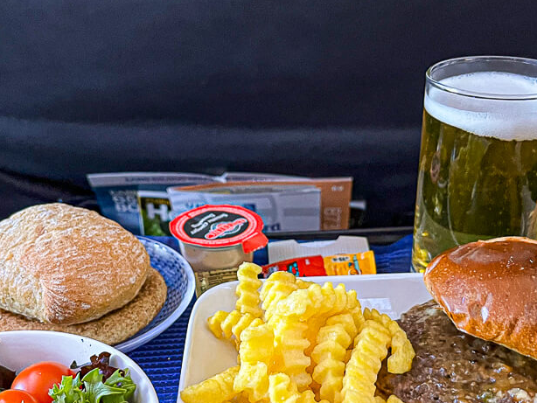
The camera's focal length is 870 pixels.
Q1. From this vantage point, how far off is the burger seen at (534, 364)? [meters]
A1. Depth: 0.35 m.

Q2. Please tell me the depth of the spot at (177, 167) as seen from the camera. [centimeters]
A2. It's 59 cm away.

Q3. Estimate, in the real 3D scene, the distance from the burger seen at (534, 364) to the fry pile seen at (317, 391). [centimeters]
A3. ~9 cm

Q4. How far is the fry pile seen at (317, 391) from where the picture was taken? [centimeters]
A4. Roughly 36 cm.

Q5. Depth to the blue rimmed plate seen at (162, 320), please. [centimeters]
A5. Its depth is about 44 cm.

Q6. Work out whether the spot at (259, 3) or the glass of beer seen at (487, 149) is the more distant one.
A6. I'd go with the spot at (259, 3).

